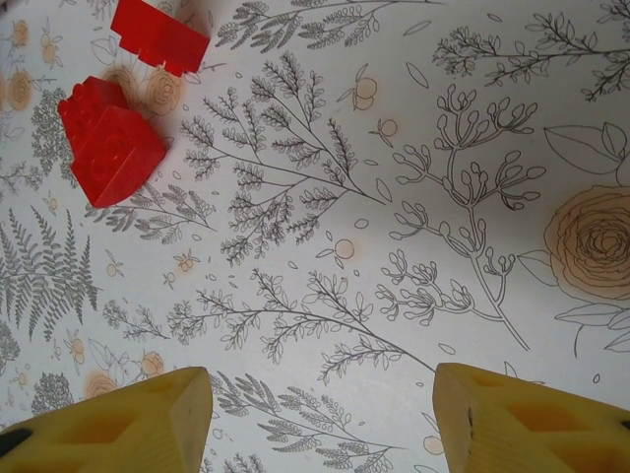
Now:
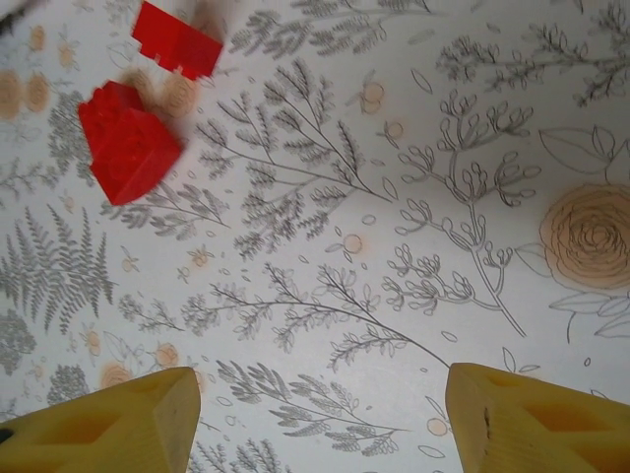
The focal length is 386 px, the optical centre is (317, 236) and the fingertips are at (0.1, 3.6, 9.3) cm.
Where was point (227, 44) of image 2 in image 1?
[213, 38]
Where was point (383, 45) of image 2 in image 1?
[376, 37]
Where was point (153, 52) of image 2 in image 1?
[135, 46]
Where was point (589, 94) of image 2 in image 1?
[598, 87]
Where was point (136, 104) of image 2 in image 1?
[119, 102]
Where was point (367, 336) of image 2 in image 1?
[360, 347]
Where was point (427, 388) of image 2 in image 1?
[424, 404]
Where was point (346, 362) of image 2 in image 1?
[337, 374]
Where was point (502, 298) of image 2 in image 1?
[504, 308]
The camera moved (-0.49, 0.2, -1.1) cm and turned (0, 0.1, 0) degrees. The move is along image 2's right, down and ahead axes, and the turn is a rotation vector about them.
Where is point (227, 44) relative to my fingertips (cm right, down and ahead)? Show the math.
Same point in image 1: (213, 38)
Lens distortion: small
Corrected for the turn = (213, 38) rotated by (0, -0.1, 0) degrees = (212, 38)
Shift in x = 212 - 227 = -15 px
Pixels from centre = 212 - 317 = -105 px
Depth = (focal length · move right - pixels from centre · move ahead) / shift = (386 · (-0.49) - (-105) · (-1.1)) / (-15) = (-189.14 - 115.5) / (-15) = -304.64 / (-15) = 20.3 cm
Right of the camera = (x - centre x) · depth / focal length = (227 - 317) · 20.3 / 386 = -4.7 cm
Down from the camera = (y - centre y) · depth / focal length = (44 - 236) · 20.3 / 386 = -10.1 cm
From the fingertips = (right, down, depth) - fingertips = (-4.7, -10.1, 20.3) - (0.1, 3.6, 9.3) = (-4.8, -13.7, 11.0) cm
Would closing now pinch that exact spot? no
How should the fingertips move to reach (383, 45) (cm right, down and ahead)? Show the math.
Same point in image 1: (376, 37)
Lens distortion: small
Corrected for the turn = (376, 37) rotated by (0, -0.1, 0) degrees = (375, 37)
Shift in x = 375 - 383 = -8 px, too small to triangulate
Estimated depth ≈ 17.1 cm
Right of the camera = (x - centre x) · depth / focal length = (383 - 317) · 17.1 / 386 = 2.9 cm
Down from the camera = (y - centre y) · depth / focal length = (45 - 236) · 17.1 / 386 = -8.5 cm
From the fingertips = (right, down, depth) - fingertips = (2.9, -8.5, 17.1) - (0.1, 3.6, 9.3) = (2.8, -12.1, 7.8) cm
Would closing now pinch that exact spot? no
